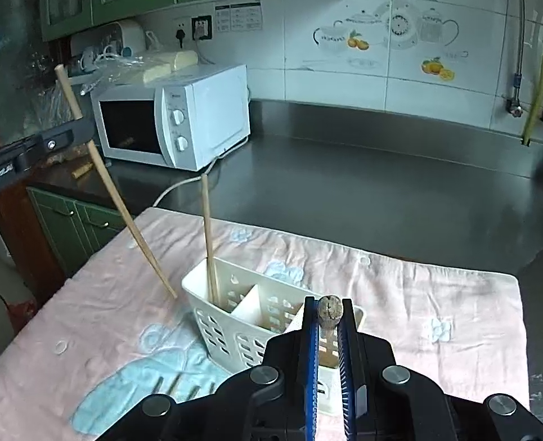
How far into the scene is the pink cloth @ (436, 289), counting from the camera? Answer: 51.0 centimetres
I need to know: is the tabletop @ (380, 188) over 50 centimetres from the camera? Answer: yep
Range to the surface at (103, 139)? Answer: 105.7 centimetres
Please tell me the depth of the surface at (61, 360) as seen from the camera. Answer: 44.2 centimetres
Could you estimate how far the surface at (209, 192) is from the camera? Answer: 86.1 centimetres
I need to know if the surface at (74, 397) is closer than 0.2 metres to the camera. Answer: nope
